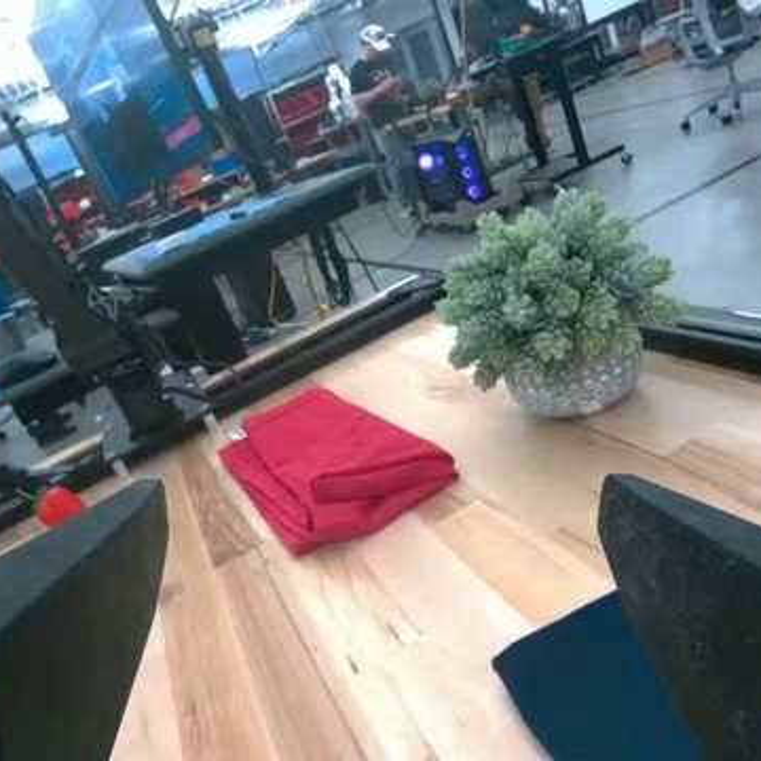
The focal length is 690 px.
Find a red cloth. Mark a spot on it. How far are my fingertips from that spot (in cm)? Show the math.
Where the fingertips would meet: at (385, 500), depth ~ 10.9 cm
Red cloth: at (366, 468), depth ~ 46.9 cm
Ahead = object depth - fingertip depth = 46.9 - 10.9 = 36.0 cm
Right of the fingertips ~ 2.2 cm
Down from the fingertips ~ 3.9 cm
Total distance = sqrt(ahead**2 + right**2 + down**2) = sqrt(36.0**2 + 2.2**2 + 3.9**2) = 36.3 cm
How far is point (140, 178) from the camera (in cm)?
129.7
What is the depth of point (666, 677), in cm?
9.0
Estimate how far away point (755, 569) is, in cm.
7.3
